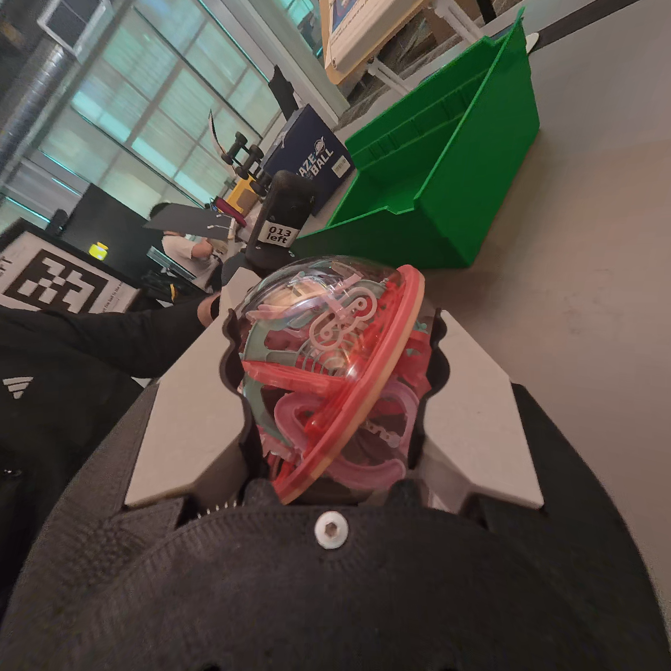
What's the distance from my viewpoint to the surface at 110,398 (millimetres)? The depth is 391 mm.
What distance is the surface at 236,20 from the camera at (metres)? Roughly 4.122 m.
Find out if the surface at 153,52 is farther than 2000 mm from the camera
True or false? True
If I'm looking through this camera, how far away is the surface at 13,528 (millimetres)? Close to 268 mm.
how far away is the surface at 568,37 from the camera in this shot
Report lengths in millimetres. Depth: 348 mm.
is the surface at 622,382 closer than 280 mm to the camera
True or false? True
